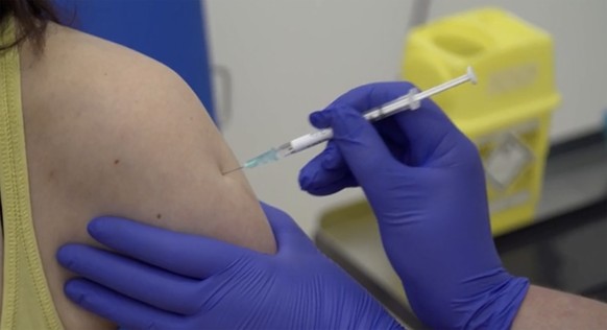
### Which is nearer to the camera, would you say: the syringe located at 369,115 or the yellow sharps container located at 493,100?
syringe

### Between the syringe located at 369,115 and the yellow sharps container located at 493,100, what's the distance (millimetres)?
294

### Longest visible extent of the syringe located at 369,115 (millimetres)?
154

